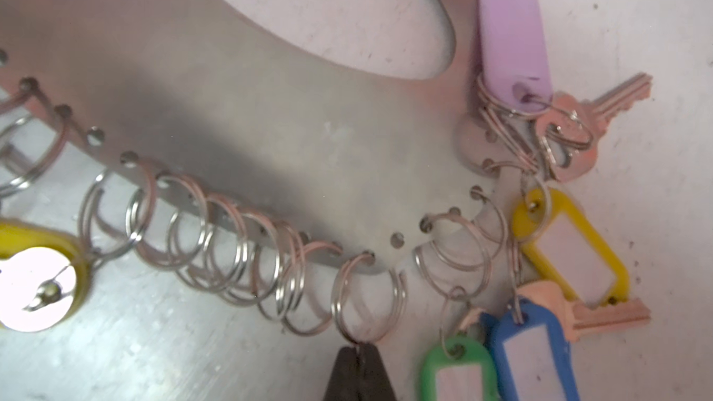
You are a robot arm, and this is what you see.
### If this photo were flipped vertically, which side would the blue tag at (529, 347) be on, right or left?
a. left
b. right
b

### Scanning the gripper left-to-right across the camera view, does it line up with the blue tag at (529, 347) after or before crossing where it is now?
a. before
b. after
b

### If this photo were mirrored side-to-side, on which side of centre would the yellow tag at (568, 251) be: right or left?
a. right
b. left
b

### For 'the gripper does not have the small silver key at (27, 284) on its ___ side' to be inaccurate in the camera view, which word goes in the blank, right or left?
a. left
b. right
a

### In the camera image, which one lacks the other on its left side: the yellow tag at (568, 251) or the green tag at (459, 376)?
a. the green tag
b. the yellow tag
a

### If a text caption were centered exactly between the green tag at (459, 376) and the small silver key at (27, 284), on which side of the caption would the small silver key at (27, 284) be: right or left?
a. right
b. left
b

